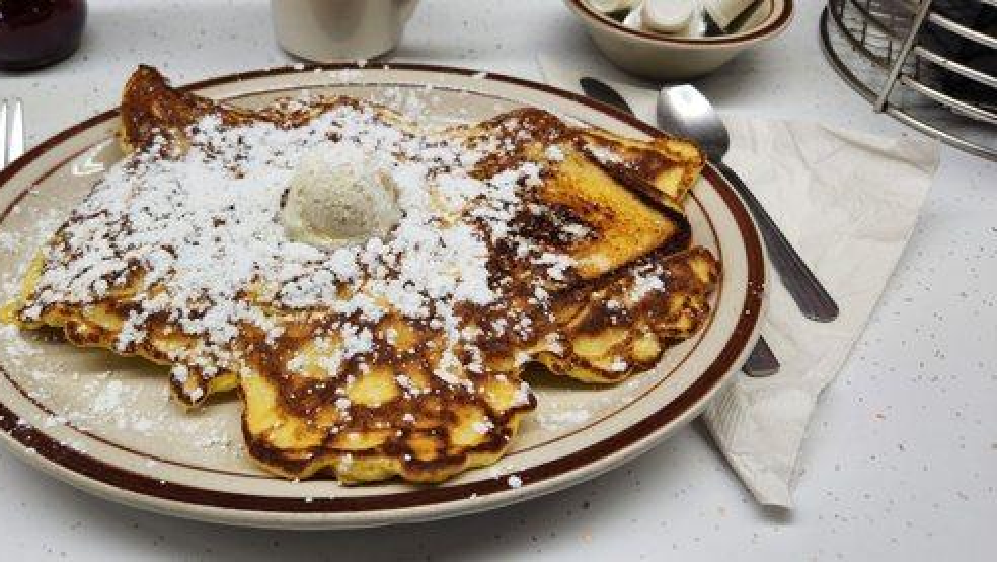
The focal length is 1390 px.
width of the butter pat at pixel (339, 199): 0.04 m
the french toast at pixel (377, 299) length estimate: 0.26 m
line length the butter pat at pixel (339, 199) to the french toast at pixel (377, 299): 0.04 m
